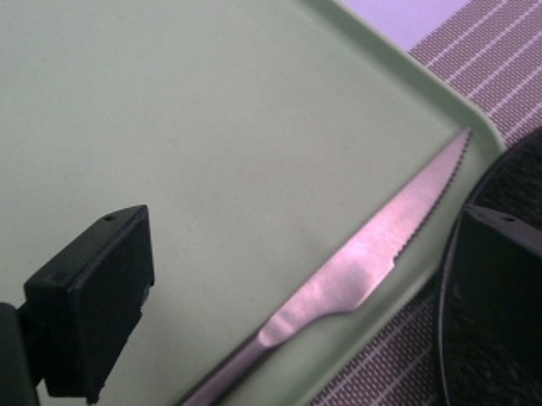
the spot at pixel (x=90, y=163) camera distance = 17.3 cm
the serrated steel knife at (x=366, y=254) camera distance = 15.2 cm
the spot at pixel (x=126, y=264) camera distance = 8.3 cm
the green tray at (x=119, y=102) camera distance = 18.3 cm
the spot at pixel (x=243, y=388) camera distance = 14.1 cm
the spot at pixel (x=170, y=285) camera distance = 15.5 cm
